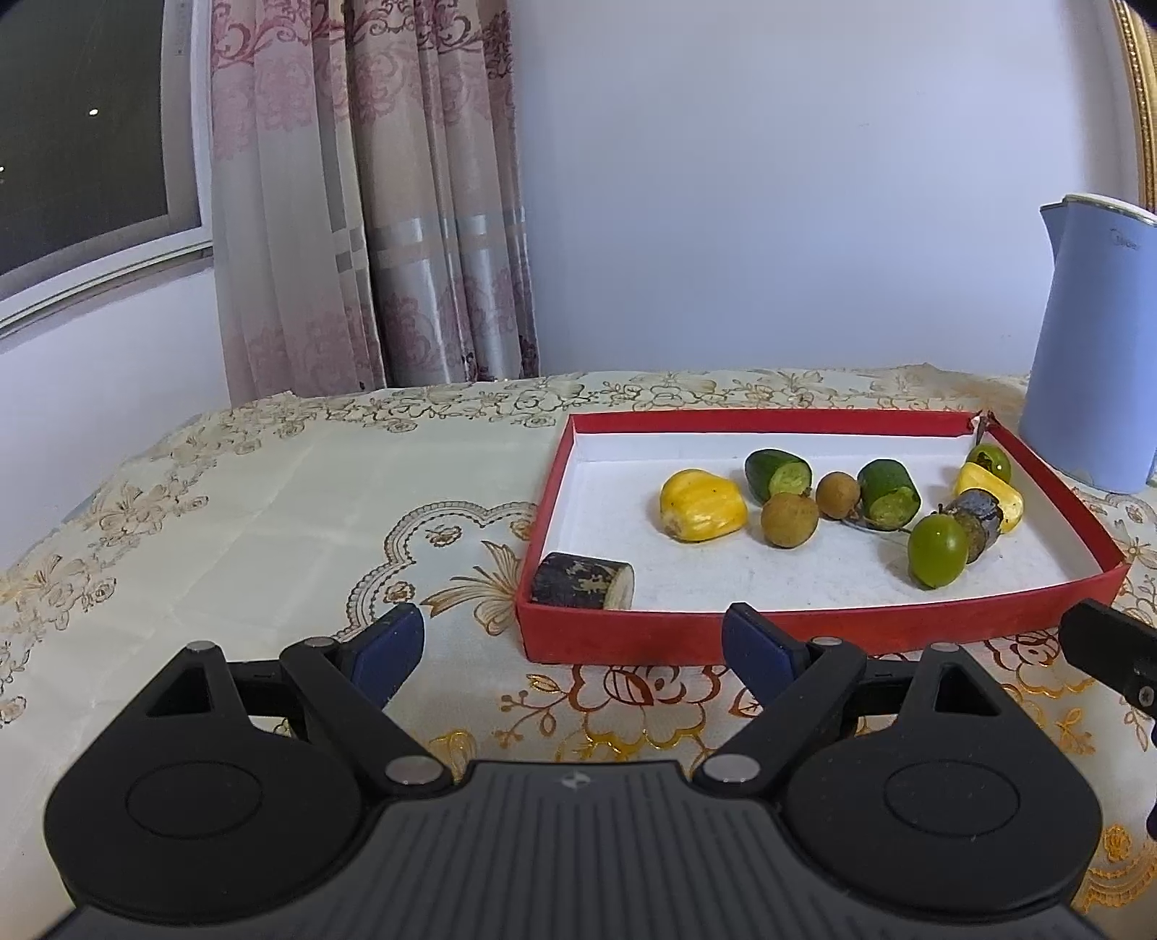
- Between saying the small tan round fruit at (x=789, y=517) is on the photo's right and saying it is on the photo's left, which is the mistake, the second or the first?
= the second
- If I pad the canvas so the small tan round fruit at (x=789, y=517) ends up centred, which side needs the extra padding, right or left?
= right
